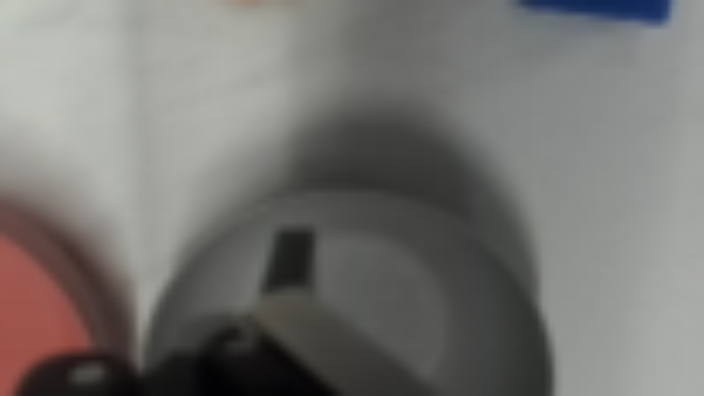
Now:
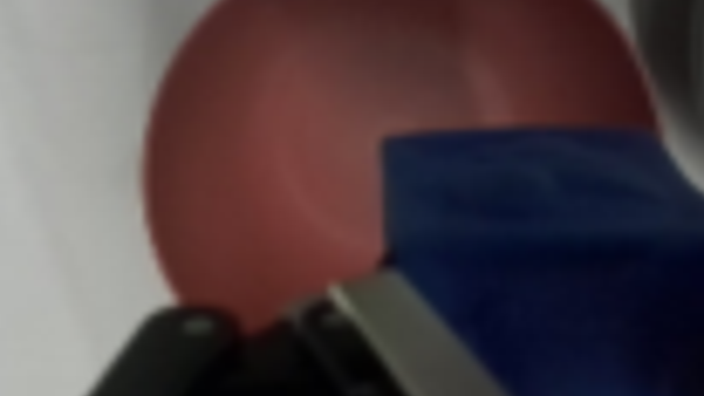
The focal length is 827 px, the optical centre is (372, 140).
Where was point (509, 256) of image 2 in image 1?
moved
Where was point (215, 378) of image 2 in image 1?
on the gripper
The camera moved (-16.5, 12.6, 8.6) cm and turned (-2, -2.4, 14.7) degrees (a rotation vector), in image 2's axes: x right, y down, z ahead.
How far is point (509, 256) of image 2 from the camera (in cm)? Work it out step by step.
In image 1: it moved, so can't triangulate
Depth by eye ≈ 12.2 cm
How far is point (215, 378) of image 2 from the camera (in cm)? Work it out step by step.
In image 1: it moves with the camera, so can't triangulate
Depth by eye ≈ 10.2 cm
